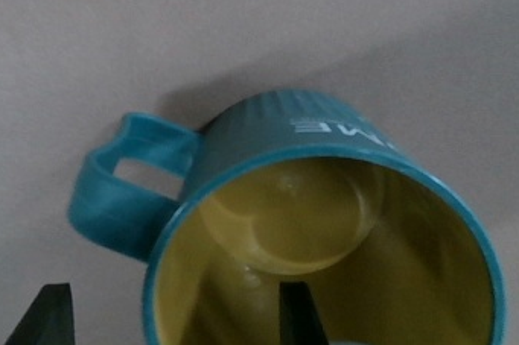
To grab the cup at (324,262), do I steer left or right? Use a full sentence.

To reach the cup at (324,262), the hand has to go right.

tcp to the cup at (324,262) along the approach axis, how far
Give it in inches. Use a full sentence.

Looking down the gripper's axis, the fingertips are behind the cup at (324,262) by 2.1in.

